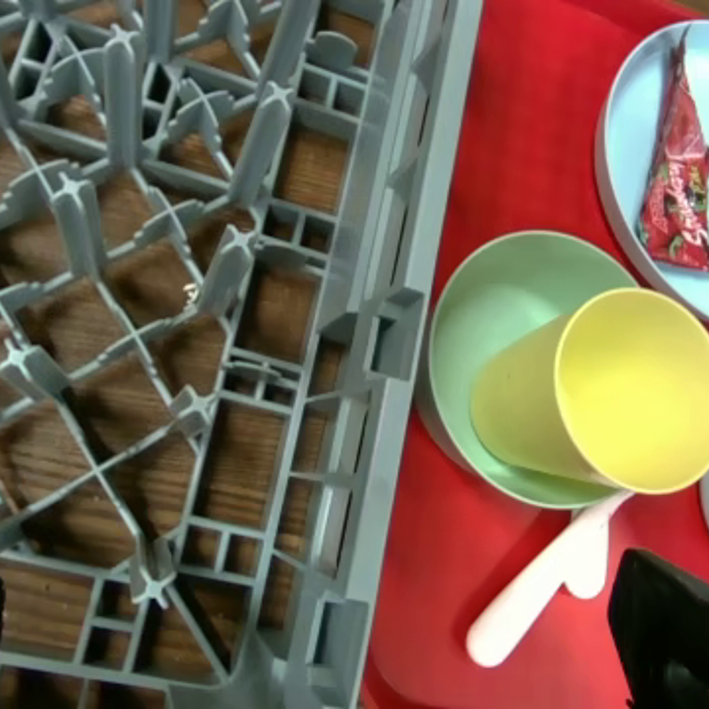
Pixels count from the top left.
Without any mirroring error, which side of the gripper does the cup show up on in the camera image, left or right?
right
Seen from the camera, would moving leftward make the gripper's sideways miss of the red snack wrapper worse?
yes
